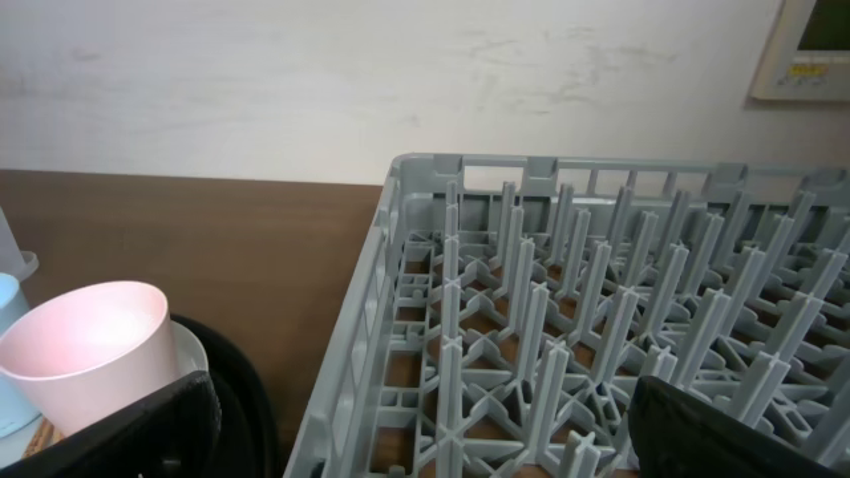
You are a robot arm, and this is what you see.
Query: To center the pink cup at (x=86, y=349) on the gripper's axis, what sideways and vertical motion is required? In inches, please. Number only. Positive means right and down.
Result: [-8.0, 3.9]
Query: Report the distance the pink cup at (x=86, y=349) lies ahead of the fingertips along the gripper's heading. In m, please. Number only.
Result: 0.133
